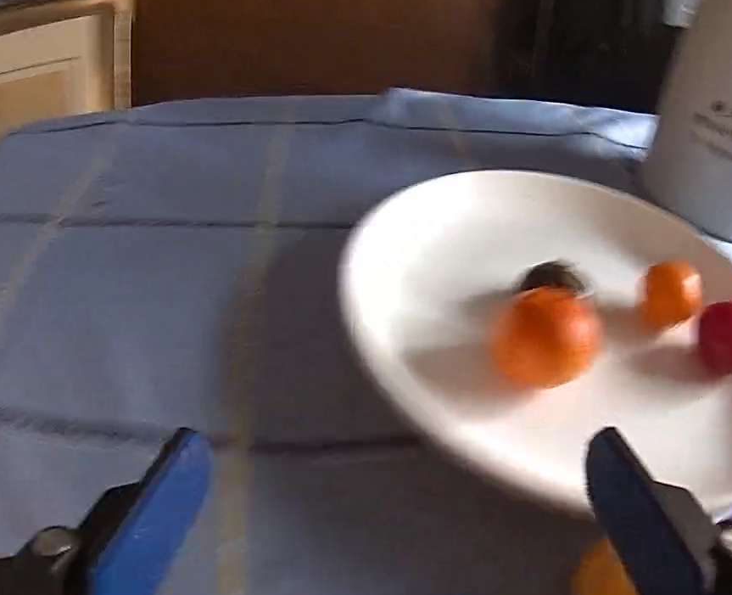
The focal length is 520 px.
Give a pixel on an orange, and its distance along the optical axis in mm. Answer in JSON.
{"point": [606, 592], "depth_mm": 131}
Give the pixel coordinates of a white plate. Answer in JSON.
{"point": [430, 245]}
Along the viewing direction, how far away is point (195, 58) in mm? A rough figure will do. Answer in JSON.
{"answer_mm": 959}
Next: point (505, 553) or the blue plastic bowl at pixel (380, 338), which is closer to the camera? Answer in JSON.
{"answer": null}
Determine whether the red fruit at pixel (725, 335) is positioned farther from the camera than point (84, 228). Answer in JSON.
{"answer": false}
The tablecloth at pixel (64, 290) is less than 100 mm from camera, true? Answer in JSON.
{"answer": false}
